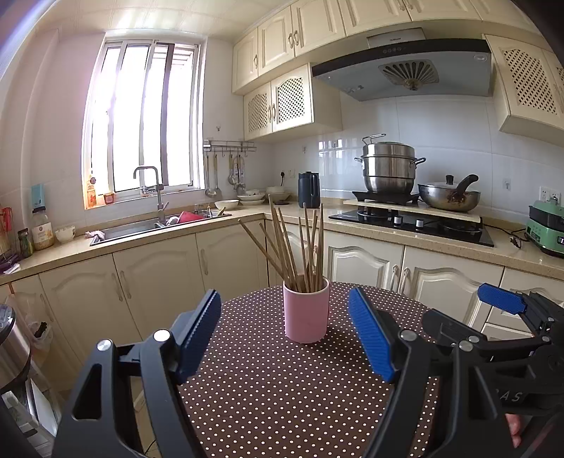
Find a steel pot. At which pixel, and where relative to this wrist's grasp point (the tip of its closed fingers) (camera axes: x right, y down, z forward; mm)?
(388, 168), offset (482, -343, 752)

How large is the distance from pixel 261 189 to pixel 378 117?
3.814 ft

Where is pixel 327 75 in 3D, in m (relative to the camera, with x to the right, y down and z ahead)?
(0.219, -0.810, 0.855)

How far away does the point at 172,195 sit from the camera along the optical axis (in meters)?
1.387

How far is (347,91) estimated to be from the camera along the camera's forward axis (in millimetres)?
1063

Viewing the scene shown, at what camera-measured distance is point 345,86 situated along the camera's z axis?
1.000 metres

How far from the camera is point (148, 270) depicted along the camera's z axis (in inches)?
33.49

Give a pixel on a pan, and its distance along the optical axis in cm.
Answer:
[451,197], 65.0 cm

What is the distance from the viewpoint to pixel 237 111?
5.258 ft

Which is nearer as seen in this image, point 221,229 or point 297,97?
point 221,229

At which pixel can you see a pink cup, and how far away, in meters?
(306, 310), 0.348 meters

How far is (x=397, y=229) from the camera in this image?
78.1 centimetres

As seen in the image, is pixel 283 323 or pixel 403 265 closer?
pixel 283 323

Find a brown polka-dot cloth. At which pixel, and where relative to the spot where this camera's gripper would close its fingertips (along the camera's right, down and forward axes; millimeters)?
(282,395), offset (-2, 199, 124)

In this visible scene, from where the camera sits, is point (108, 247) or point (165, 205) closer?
point (108, 247)

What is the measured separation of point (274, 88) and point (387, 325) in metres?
1.686

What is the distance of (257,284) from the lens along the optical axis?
1.336 metres

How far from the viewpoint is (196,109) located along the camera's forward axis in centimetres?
142.0

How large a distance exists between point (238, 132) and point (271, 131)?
369 mm

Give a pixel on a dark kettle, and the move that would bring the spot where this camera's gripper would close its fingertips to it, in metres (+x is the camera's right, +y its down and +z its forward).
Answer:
(309, 190), offset (0.163, -0.323, 1.207)

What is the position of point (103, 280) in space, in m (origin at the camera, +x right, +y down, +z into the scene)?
(-0.797, 0.197, 0.691)

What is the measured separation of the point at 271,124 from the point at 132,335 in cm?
161.6

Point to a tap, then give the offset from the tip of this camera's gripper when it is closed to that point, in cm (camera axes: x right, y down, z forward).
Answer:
[160, 205], offset (-78.9, -22.6, 108.5)
